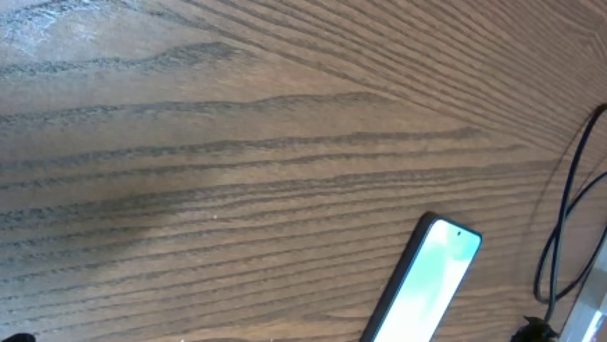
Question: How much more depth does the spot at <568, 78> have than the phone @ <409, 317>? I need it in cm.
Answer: 5.0

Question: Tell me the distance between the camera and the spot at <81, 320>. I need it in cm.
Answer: 15.3

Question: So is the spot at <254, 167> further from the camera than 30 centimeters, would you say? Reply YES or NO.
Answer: NO.

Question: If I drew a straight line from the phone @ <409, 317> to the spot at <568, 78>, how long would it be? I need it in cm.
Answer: 20.7

